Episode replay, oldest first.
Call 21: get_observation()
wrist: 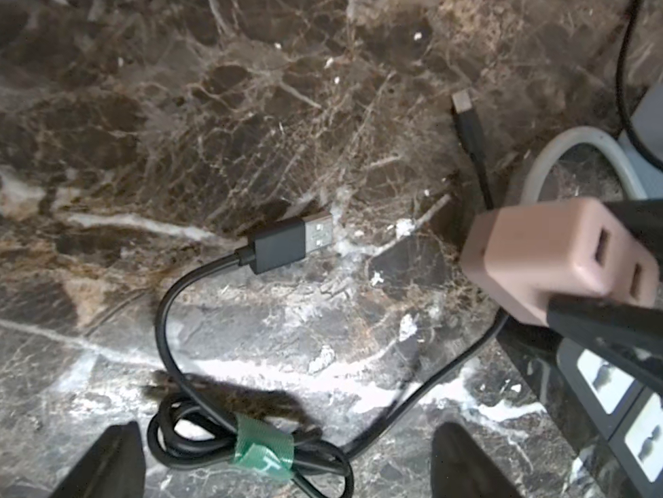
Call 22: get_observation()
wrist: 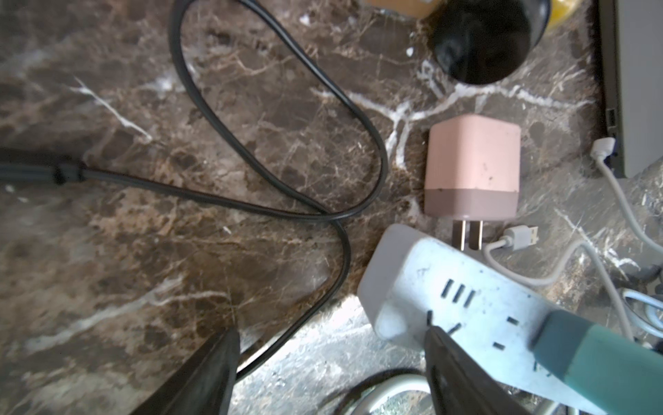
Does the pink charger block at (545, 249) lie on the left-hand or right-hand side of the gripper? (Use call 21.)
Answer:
Right
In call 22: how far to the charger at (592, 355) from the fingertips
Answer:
10.4 cm
